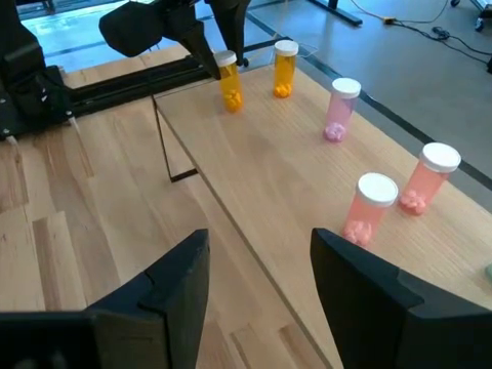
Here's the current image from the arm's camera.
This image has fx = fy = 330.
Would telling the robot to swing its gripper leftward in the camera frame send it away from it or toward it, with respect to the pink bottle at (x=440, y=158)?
away from it

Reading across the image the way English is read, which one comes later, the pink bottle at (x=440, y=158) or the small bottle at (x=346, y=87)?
the pink bottle

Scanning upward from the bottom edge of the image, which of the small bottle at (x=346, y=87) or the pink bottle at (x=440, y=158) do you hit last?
the small bottle

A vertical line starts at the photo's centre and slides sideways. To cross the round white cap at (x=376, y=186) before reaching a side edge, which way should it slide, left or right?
right

